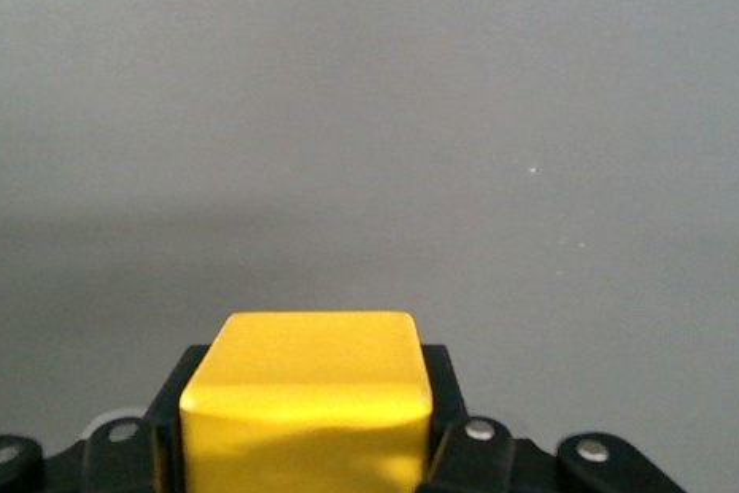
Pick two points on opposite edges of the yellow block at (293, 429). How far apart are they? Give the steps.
Physical size: about 4.6 cm
Edges: (183, 429), (426, 429)
Apparent size = 426 - 183 = 243 px
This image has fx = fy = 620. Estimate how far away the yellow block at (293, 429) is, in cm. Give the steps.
Distance from the camera = focal length * physical size / apparent size = 620 * 4.6 / 243 = 11.7 cm
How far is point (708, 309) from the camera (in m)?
0.57
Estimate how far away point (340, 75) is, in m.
0.53
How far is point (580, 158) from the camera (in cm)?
54.2
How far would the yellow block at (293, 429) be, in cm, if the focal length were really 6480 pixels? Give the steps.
Distance from the camera = focal length * physical size / apparent size = 6480 * 4.6 / 243 = 122.7 cm
